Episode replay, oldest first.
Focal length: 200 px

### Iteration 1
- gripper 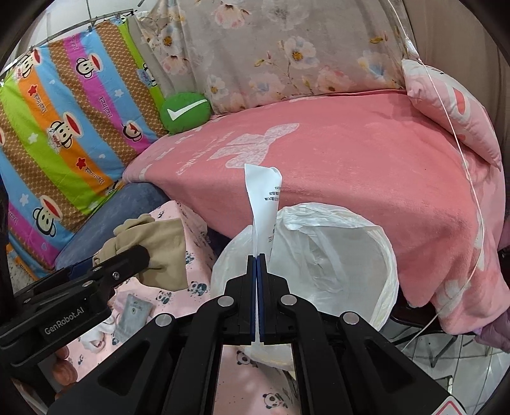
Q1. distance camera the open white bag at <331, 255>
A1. 0.331 m


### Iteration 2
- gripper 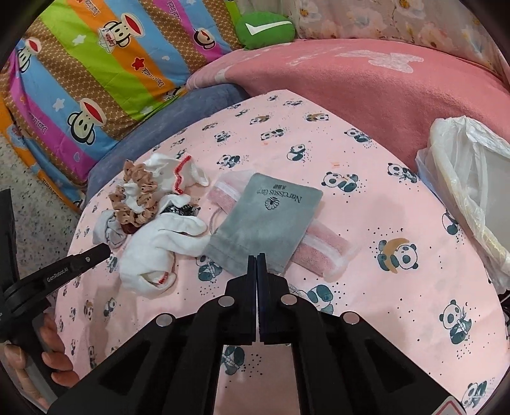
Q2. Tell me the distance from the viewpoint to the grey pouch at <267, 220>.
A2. 0.160 m

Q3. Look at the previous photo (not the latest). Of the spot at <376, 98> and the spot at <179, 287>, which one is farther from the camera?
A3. The spot at <376, 98>

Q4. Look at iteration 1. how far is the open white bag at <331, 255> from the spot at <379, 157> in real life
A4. 0.211 m

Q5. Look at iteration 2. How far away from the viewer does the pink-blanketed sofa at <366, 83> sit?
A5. 0.282 m

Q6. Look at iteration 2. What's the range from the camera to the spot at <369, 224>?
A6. 0.140 m

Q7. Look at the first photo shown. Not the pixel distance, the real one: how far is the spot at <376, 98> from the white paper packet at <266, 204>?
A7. 0.757 m

